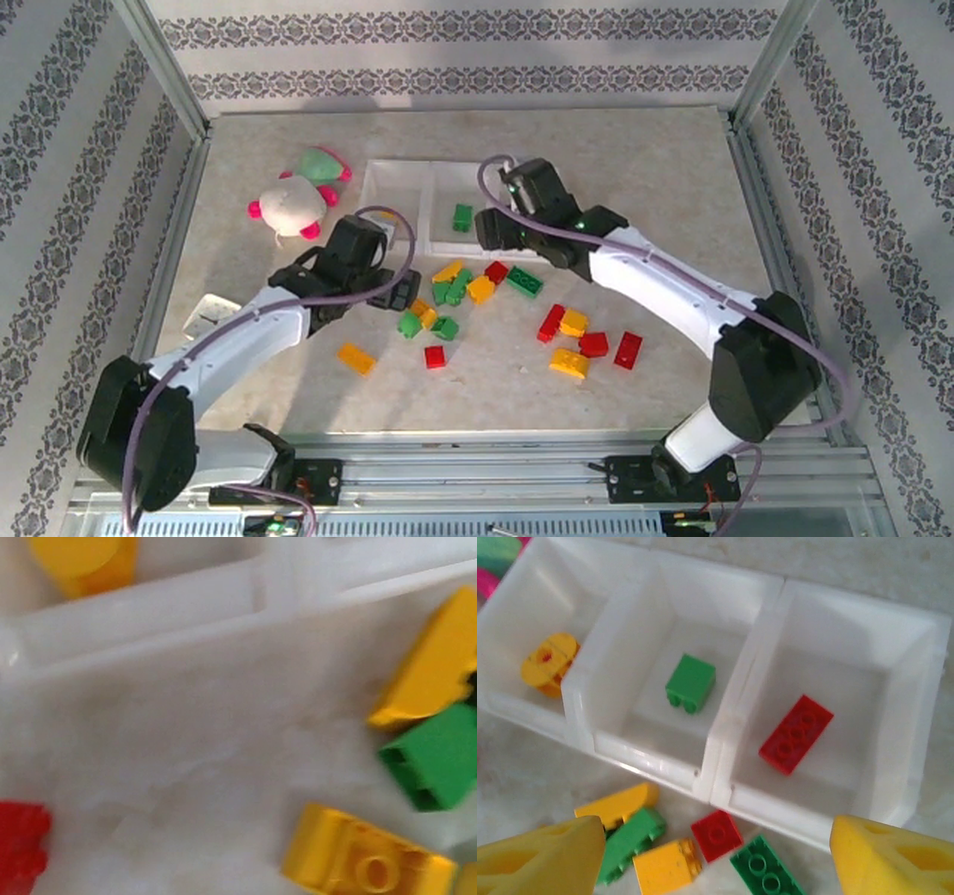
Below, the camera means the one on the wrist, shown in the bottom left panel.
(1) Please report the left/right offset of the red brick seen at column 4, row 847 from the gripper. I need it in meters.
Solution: For the red brick seen at column 4, row 847: 0.079 m to the left.
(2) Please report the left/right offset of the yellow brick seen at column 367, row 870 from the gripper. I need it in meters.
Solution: For the yellow brick seen at column 367, row 870: 0.056 m to the right.
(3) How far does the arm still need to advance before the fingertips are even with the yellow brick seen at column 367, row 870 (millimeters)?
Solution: Approx. 63 mm.
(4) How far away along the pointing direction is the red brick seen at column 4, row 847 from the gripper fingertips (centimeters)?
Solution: About 6.3 cm, forward only.
